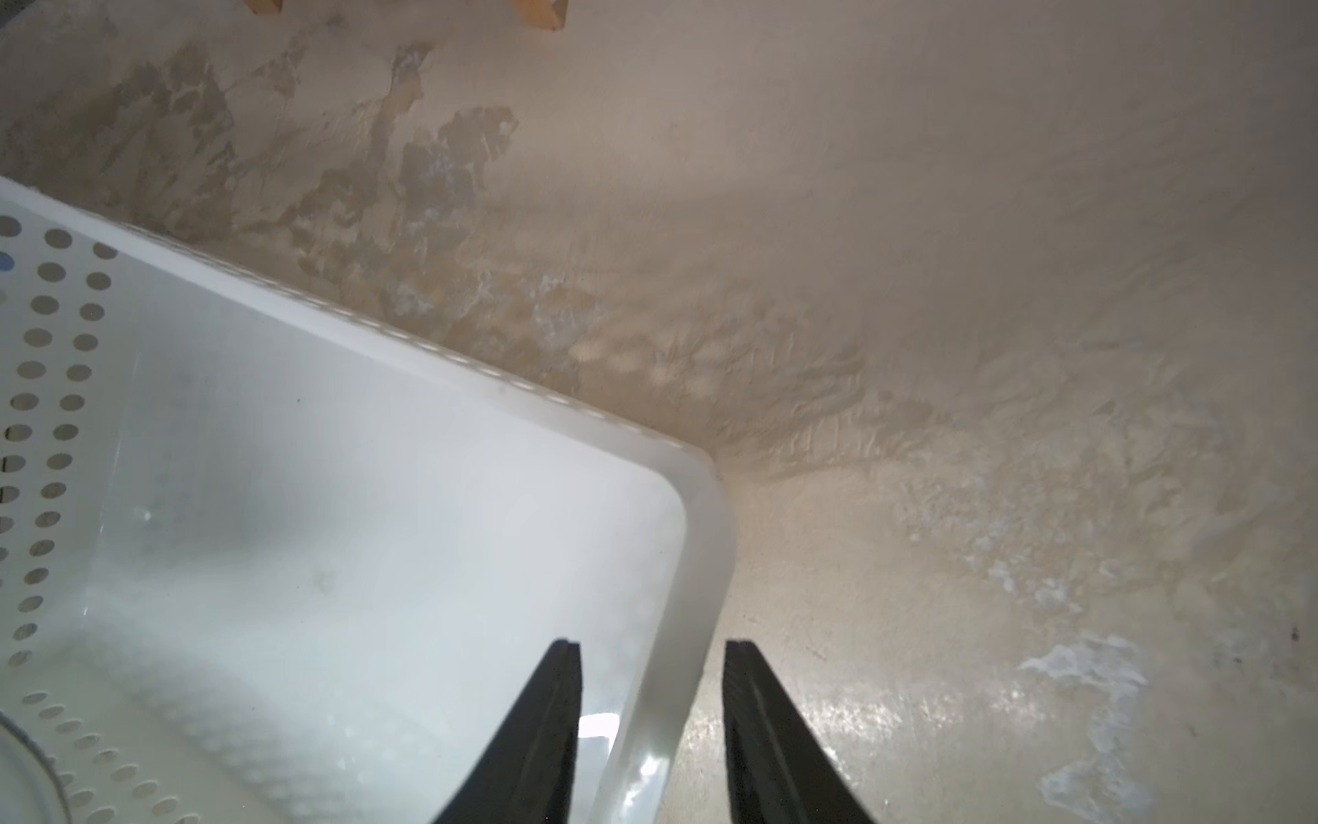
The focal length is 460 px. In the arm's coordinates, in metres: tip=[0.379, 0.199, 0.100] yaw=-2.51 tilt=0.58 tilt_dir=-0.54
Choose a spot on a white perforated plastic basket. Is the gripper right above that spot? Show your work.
White perforated plastic basket: pixel (313, 524)
Going straight down, the gripper lands at: (658, 663)
Error right in the picture ≈ -0.193 m
Error up in the picture ≈ 0.006 m
Picture right, in the arm's axes = (cos(yaw), sin(yaw)) = (cos(-2.51), sin(-2.51)) = (-0.807, -0.590)
Picture up, in the arm's axes = (-sin(yaw), cos(yaw)) = (0.590, -0.807)
Move = error right × picture right + error up × picture up = -0.193 × (-0.807, -0.590) + 0.006 × (0.590, -0.807) = (0.159, 0.109) m
New position = tip + move = (0.379, 0.199) + (0.159, 0.109) = (0.538, 0.308) m
Distance to move = √(0.159² + 0.109²) = 0.193 m
Lined up (within 0.02 m)? 0.193 ≥ 0.02, so no
